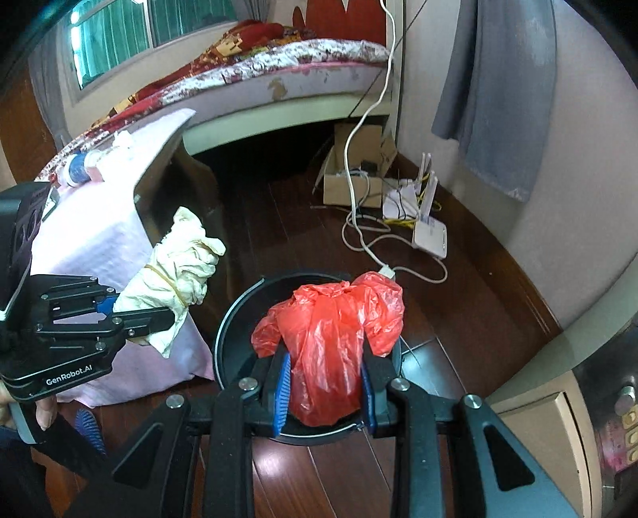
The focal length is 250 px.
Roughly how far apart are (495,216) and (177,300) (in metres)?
0.775

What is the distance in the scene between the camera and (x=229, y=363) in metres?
0.311

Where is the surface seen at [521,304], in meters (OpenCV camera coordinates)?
(0.574, 0.087, 0.526)

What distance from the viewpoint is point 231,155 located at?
93.1cm

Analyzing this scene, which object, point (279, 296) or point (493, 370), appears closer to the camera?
point (279, 296)

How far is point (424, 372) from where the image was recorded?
0.481 meters

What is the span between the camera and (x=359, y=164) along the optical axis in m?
0.922

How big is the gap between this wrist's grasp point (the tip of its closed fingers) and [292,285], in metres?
0.244

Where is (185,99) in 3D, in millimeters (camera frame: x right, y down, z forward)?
(-403, -516, 498)

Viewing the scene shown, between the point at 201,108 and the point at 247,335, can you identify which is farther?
the point at 201,108

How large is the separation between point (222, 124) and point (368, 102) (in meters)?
0.521

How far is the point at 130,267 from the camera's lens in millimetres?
219

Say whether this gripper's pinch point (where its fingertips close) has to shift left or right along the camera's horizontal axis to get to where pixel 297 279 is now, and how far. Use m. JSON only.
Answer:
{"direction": "left", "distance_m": 0.038}

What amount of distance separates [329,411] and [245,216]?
84.1 cm

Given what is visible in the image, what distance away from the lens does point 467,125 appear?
1.323 feet

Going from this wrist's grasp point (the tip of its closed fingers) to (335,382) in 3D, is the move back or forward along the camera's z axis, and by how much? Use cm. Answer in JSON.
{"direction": "back", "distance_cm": 3.7}

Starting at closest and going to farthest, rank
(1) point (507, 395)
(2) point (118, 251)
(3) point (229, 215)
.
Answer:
(2) point (118, 251) → (1) point (507, 395) → (3) point (229, 215)

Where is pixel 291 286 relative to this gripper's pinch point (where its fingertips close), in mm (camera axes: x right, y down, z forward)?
(-47, -17, 241)

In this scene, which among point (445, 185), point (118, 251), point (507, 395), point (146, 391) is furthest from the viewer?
point (445, 185)

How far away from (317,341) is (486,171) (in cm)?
49.0

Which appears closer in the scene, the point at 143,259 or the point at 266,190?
the point at 143,259

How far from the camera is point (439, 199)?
0.788 metres

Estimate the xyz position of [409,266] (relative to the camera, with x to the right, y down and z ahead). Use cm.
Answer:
(24.3, -2.2, 65.4)

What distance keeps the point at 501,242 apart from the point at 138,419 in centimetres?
112.4

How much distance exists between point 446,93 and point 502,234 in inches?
16.88

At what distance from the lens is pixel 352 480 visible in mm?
353

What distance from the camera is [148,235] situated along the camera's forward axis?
0.221m
